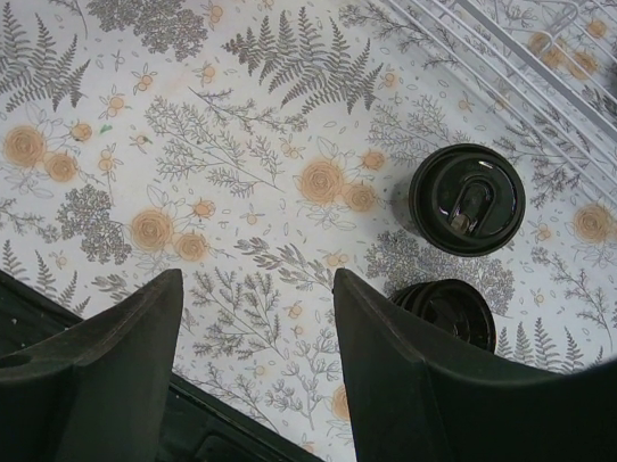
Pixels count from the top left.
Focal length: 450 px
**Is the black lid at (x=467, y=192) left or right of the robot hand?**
right

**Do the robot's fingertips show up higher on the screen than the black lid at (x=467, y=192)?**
no

